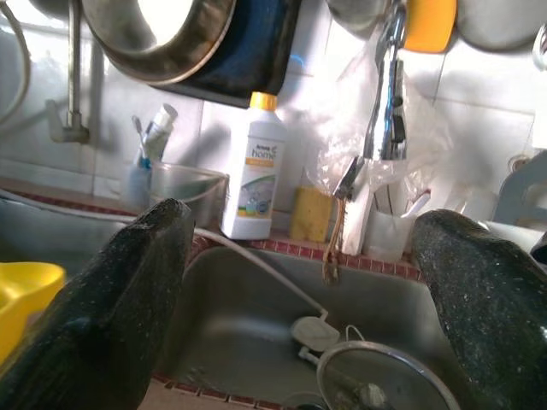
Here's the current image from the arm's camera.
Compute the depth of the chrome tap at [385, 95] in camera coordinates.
The camera is 389 millimeters from the chrome tap at [385, 95].
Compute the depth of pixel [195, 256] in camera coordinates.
The camera is 478 millimeters from pixel [195, 256].
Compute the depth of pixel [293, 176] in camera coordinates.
The camera is 612 millimeters from pixel [293, 176].
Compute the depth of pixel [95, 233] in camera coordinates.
The camera is 557 millimeters from pixel [95, 233].
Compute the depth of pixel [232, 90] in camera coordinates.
The camera is 554 millimeters from pixel [232, 90].
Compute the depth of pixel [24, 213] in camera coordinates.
The camera is 561 millimeters from pixel [24, 213].
